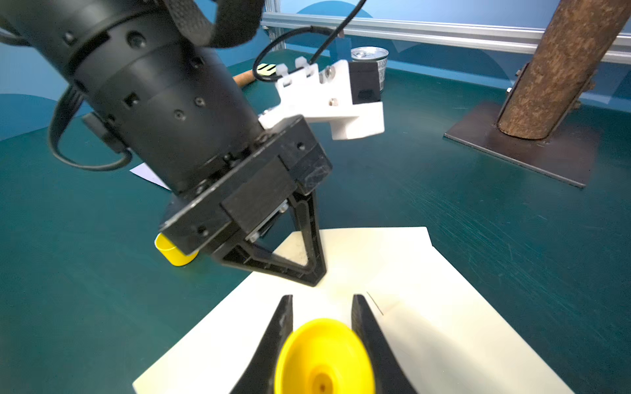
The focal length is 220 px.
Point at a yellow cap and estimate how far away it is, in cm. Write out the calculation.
Location: (323, 364)
Endpoints: (279, 356), (368, 356)
Size in pixels = 368 − 279 = 89 px
Physical size ≈ 2.7 cm
Distance from the camera = focal length × physical size / size in pixels = 220 × 2.7 / 89 = 6.7 cm
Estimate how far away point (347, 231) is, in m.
0.214
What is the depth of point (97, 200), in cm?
26.0
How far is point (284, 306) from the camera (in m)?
0.092
